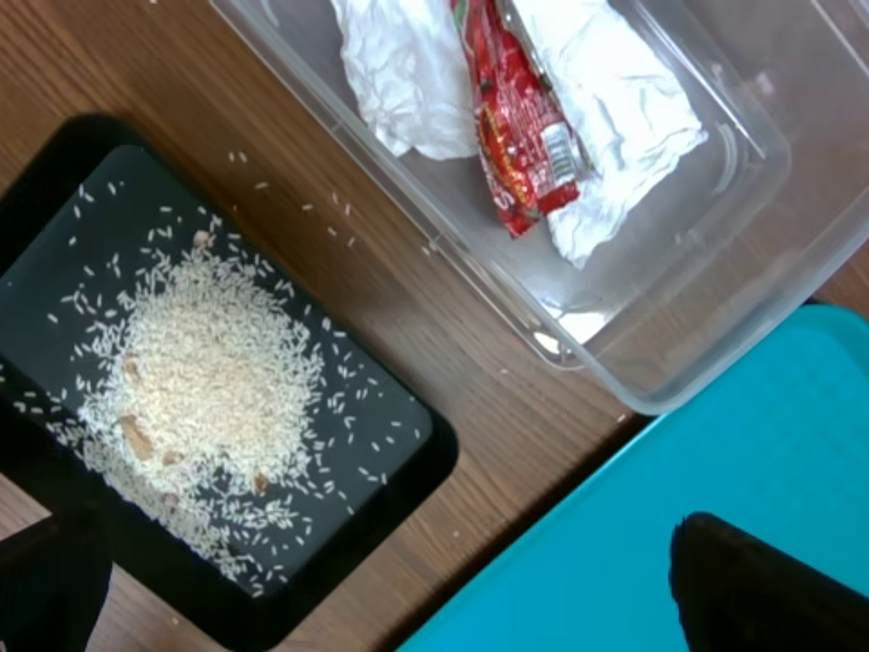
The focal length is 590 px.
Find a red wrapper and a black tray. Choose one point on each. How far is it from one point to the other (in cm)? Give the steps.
Red wrapper: at (524, 129), depth ≈ 31.3 cm
Black tray: at (93, 189), depth ≈ 33.1 cm
Difference across the image ≈ 24.1 cm
Depth difference = 33.1 - 31.3 = 1.8 cm
Distance = sqrt(difference across the image^2 + depth difference^2) = sqrt(24.1^2 + 1.8^2) = 24.2 cm
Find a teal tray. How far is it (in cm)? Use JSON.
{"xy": [813, 451], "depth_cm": 38.3}
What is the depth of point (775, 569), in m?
0.073
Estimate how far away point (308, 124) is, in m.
0.336
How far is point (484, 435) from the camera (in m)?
0.371
